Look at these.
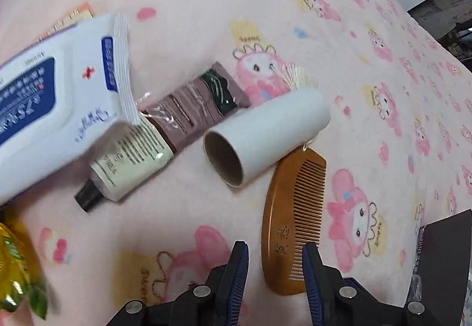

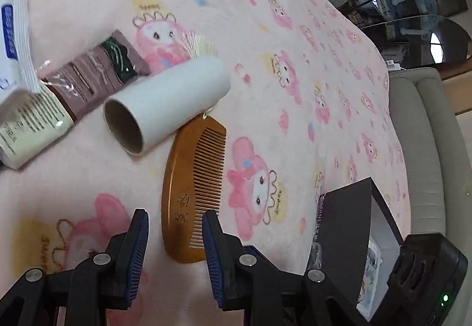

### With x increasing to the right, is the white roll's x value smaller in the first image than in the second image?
No.

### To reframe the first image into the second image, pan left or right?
Right.

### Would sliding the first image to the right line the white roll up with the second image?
No.

